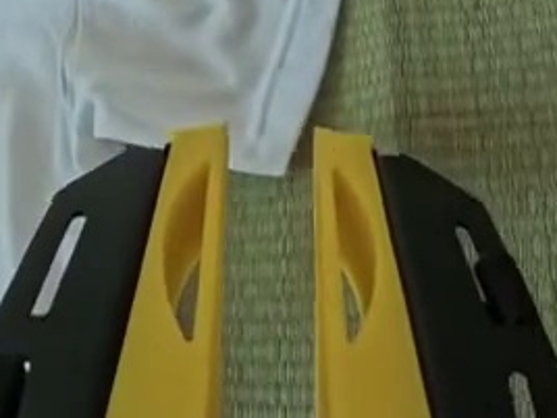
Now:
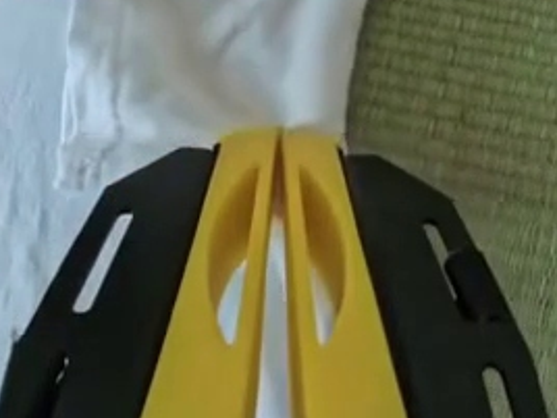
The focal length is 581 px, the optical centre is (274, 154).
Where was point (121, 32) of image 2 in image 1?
out of view
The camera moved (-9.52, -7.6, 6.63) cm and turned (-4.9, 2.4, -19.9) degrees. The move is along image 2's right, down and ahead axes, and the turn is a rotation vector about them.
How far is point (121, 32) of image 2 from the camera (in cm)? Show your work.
Same point in image 1: out of view, so can't triangulate
Estimated depth ≈ 22.3 cm
